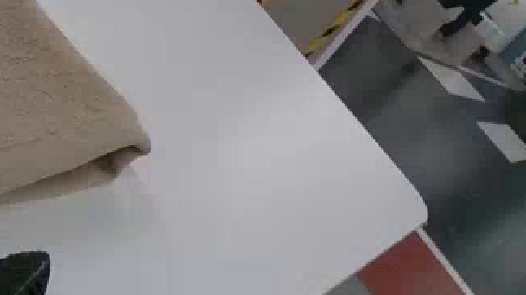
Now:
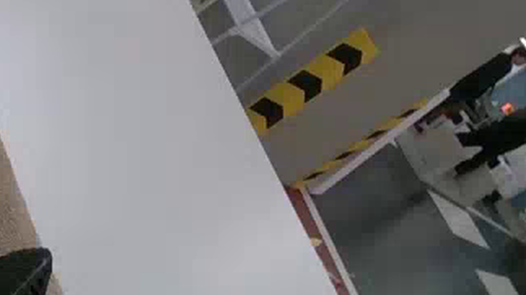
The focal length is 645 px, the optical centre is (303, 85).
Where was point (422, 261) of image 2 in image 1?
[424, 122]
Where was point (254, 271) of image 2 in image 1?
[261, 71]
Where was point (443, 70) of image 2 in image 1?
out of view
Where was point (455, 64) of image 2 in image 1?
out of view
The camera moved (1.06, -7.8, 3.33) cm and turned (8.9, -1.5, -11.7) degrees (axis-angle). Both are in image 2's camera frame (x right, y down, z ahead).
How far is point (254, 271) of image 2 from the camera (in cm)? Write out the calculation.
In image 1: (261, 71)
Lens distortion: small
Without the rotation = (261, 71) rotated by (-8.9, 1.5, 11.7) degrees = (271, 164)
Parallax in y = 164 − 271 = -107 px
Pixels from centre = 164 − 85 = 79 px
Depth = (focal length × move down − pixels from centre × move ahead) ÷ parallax = (645 × (-7.8) − 79 × 3.33) ÷ (-107) = (-5031 − 263.07) ÷ (-107) = -5294.07 ÷ (-107) = 49.5 cm
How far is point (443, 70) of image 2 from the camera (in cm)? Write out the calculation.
In image 1: out of view, so can't triangulate
Depth by eye ≈ 287.3 cm
